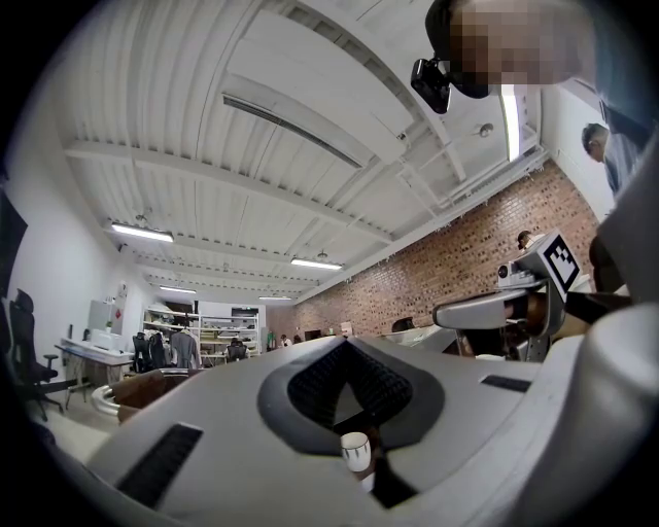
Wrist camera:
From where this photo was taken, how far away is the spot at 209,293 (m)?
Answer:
It's roughly 3.83 m from the lens.
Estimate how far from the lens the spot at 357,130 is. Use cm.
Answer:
It's roughly 104 cm from the lens.
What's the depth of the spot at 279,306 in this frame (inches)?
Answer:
Approximately 176 in.
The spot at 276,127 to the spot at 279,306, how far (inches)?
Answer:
Estimated: 172 in.
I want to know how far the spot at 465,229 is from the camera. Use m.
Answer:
2.10 m from the camera.
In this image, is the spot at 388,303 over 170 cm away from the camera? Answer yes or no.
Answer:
yes
